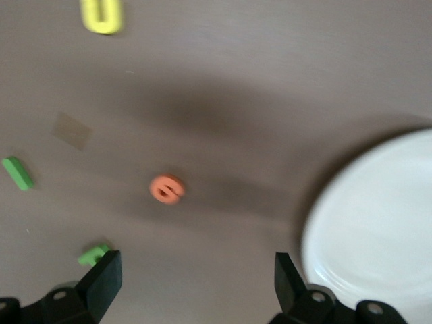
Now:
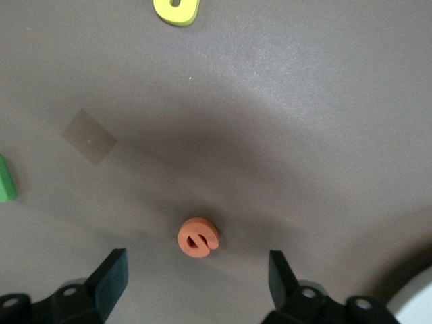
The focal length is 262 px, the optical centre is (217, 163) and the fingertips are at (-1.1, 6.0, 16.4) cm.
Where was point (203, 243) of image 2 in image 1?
[172, 193]
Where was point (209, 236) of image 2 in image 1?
[175, 186]
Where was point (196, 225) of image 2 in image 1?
[164, 179]
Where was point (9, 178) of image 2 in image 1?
[24, 172]
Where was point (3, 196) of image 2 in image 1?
[24, 185]
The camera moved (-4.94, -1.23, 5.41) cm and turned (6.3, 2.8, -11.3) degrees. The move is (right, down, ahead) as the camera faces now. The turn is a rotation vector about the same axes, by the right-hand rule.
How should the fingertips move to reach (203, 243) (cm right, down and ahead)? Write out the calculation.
Match in image 1: (172, 193)
Lens distortion: small
Corrected for the turn = (172, 193) rotated by (-6.3, -2.8, 11.3) degrees = (150, 212)
Disparity in x = 150 - 203 = -53 px
Pixels from centre = 150 - 217 = -67 px
Depth = (focal length · move right - pixels from centre · move ahead) / disparity = (262 · (-4.94) - (-67) · 5.41) / (-53) = (-1294.28 - (-362.47)) / (-53) = -931.81 / (-53) = 17.6 cm
Right of the camera = (x - centre x) · depth / focal length = (203 - 217) · 17.6 / 262 = -0.9 cm
Down from the camera = (y - centre y) · depth / focal length = (243 - 163) · 17.6 / 262 = 5.4 cm
From the fingertips = (right, down, depth) - fingertips = (-0.9, 5.4, 17.6) - (-1.1, 6.0, 16.4) = (0.2, -0.6, 1.2) cm
If I closed now, would that point be between the fingertips? maybe
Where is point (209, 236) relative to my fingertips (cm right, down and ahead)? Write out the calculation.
Match in image 1: (175, 186)
Lens distortion: small
Corrected for the turn = (175, 186) rotated by (-6.3, -2.8, 11.3) degrees = (154, 205)
Disparity in x = 154 - 209 = -55 px
Pixels from centre = 154 - 217 = -63 px
Depth = (focal length · move right - pixels from centre · move ahead) / disparity = (262 · (-4.94) - (-63) · 5.41) / (-55) = (-1294.28 - (-340.83)) / (-55) = -953.45 / (-55) = 17.3 cm
Right of the camera = (x - centre x) · depth / focal length = (209 - 217) · 17.3 / 262 = -0.5 cm
Down from the camera = (y - centre y) · depth / focal length = (236 - 163) · 17.3 / 262 = 4.8 cm
From the fingertips = (right, down, depth) - fingertips = (-0.5, 4.8, 17.3) - (-1.1, 6.0, 16.4) = (0.6, -1.2, 0.9) cm
If I closed now, would that point be between the fingertips? maybe
